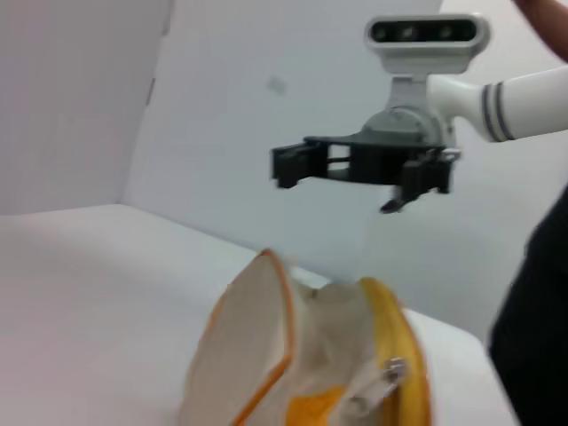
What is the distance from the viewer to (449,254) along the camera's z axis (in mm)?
1696

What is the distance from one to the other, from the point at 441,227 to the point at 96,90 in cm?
122.3

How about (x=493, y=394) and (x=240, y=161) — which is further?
(x=240, y=161)

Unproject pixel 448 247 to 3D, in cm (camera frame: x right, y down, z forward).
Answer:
(53.2, 9.9, 169.4)

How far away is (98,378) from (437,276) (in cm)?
147.0

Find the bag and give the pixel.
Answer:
(257, 355)

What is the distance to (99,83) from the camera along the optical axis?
29.91 inches

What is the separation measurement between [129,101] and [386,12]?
0.414 m

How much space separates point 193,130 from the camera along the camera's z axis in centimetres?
89.0

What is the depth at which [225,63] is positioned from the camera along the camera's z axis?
87.1cm

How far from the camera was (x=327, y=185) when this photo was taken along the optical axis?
2.798ft

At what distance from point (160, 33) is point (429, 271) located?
1171 millimetres

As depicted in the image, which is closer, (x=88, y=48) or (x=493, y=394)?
(x=493, y=394)

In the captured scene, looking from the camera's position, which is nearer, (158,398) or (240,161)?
(158,398)

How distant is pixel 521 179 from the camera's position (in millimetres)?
1644

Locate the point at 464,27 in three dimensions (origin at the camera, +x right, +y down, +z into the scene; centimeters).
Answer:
(14.3, -14.5, 41.9)

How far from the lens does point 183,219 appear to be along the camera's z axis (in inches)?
35.56

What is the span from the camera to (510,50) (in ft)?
5.578
